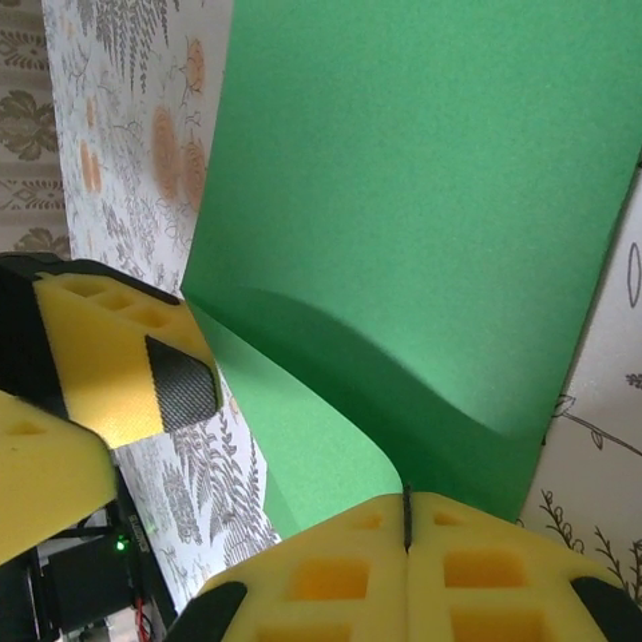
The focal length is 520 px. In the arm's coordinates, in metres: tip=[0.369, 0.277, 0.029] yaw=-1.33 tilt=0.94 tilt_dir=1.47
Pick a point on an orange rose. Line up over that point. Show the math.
Orange rose: at (163, 141)
Spot straight below the gripper: (463, 494)
Error right in the image ≈ -0.185 m
Error up in the image ≈ 0.093 m
Image right, in the arm's axes = (cos(yaw), sin(yaw)) = (cos(-1.33), sin(-1.33)) = (0.238, -0.971)
Image up, in the arm's axes = (-sin(yaw), cos(yaw)) = (0.971, 0.238)
Move = error right × image right + error up × image up = -0.185 × (0.238, -0.971) + 0.093 × (0.971, 0.238) = (0.046, 0.202) m
New position = tip + move = (0.369, 0.277) + (0.046, 0.202) = (0.415, 0.479) m
Length of the move = √(0.046² + 0.202²) = 0.207 m
Lined up before moving (within 0.02 m)? 0.207 ≥ 0.02, so no
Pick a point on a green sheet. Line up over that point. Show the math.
Green sheet: at (421, 163)
Spot straight below the gripper: (463, 494)
Error right in the image ≈ -0.008 m
Error up in the image ≈ 0.063 m
Image right, in the arm's axes = (cos(yaw), sin(yaw)) = (cos(-1.33), sin(-1.33)) = (0.238, -0.971)
Image up, in the arm's axes = (-sin(yaw), cos(yaw)) = (0.971, 0.238)
Move = error right × image right + error up × image up = -0.008 × (0.238, -0.971) + 0.063 × (0.971, 0.238) = (0.059, 0.023) m
New position = tip + move = (0.369, 0.277) + (0.059, 0.023) = (0.428, 0.300) m
Length of the move = √(0.059² + 0.023²) = 0.063 m
Lined up before moving (within 0.02 m)? 0.063 ≥ 0.02, so no
